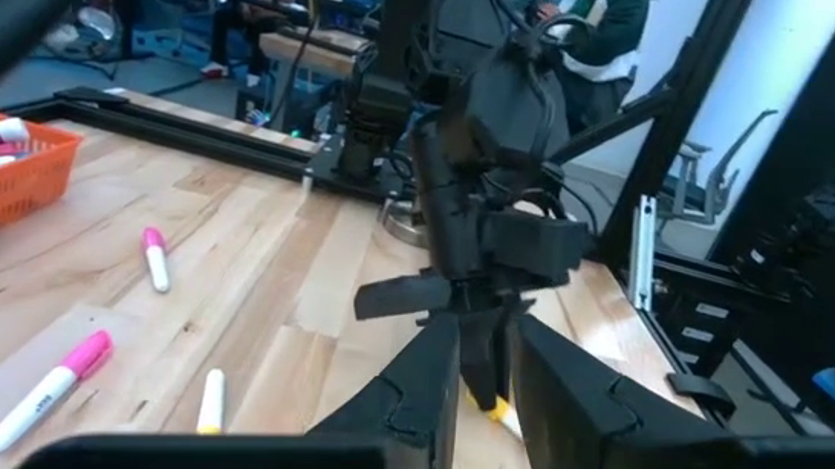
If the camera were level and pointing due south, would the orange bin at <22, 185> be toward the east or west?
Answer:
east
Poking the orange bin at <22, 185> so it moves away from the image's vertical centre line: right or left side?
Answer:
right
